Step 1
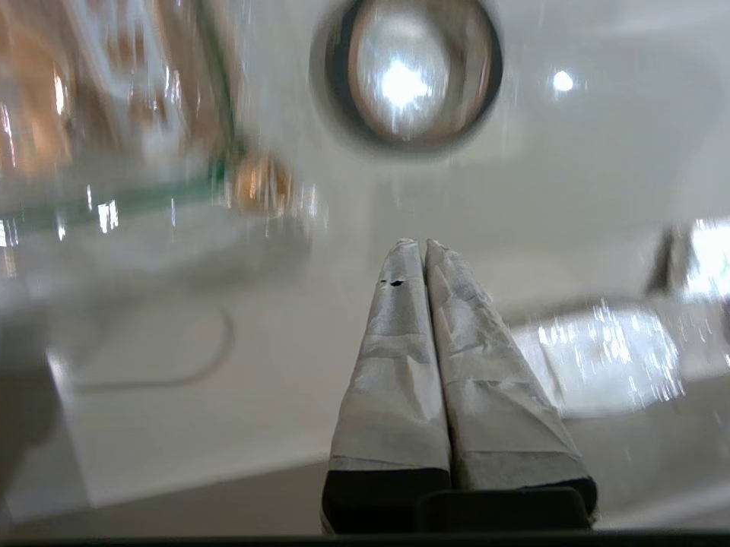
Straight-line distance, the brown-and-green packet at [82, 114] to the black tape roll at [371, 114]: 99 millimeters.
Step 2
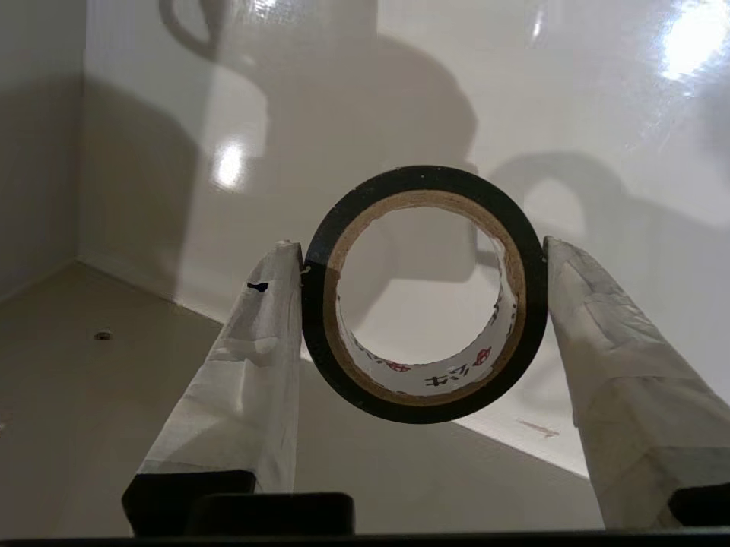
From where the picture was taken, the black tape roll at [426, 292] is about 252 millimeters away.
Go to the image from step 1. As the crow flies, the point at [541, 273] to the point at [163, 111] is 413 millimeters.
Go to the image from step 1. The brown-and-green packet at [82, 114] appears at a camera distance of 161 millimeters.
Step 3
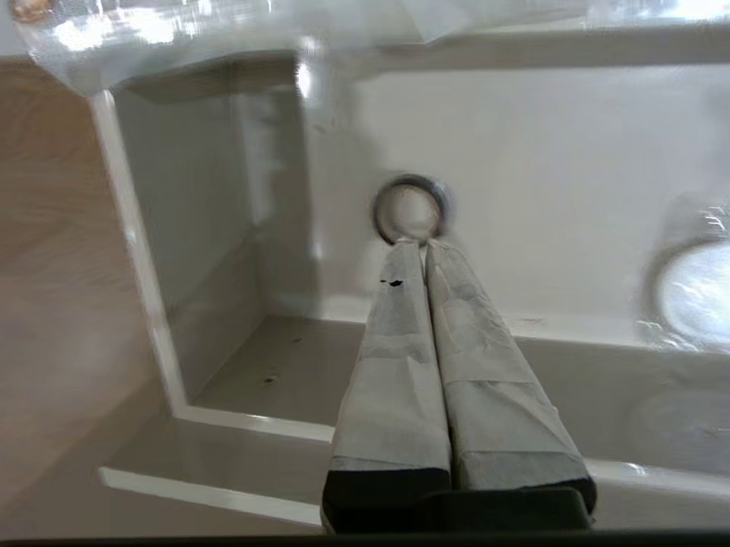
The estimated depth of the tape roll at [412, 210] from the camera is 455 millimeters.
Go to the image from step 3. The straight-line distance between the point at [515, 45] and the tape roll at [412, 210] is 158 millimeters.
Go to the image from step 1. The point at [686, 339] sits 570 millimeters from the camera.
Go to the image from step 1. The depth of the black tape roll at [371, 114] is 194 millimeters.
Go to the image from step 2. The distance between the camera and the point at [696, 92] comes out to 192 millimeters.
